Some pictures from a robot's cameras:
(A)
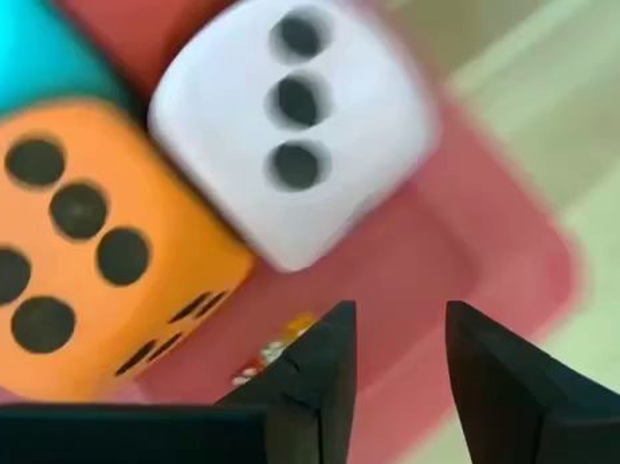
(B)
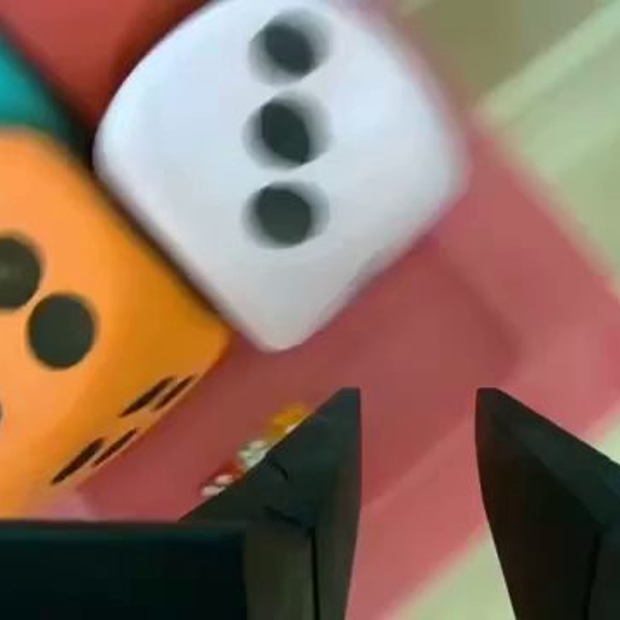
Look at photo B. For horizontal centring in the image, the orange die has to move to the right.
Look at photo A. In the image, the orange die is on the left.
